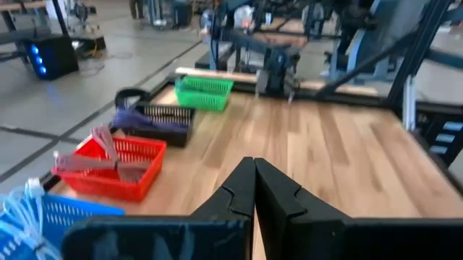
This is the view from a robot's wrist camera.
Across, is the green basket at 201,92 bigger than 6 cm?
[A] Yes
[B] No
A

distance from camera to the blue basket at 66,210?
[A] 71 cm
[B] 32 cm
B

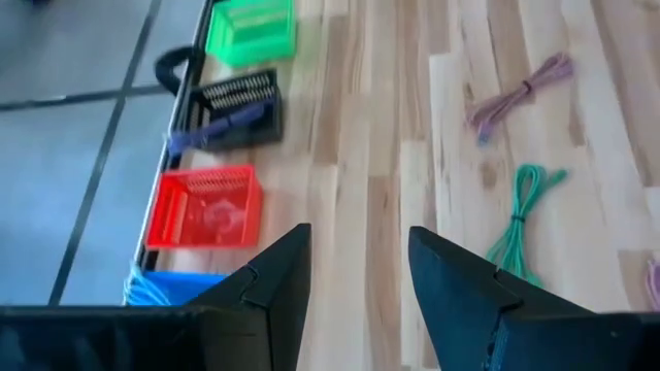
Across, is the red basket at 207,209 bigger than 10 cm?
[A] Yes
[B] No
A

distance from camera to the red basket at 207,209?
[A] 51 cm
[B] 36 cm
A

